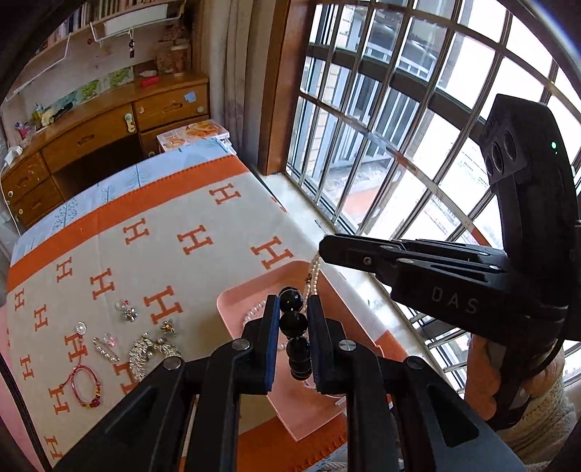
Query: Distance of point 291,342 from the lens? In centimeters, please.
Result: 11.4 cm from the camera.
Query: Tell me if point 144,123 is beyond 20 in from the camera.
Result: Yes
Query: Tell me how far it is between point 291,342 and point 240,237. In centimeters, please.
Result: I get 24.2 cm.
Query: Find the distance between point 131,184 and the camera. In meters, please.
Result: 0.375 m.
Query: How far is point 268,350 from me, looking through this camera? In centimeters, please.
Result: Close to 7.6 cm.
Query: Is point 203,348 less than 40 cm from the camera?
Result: Yes
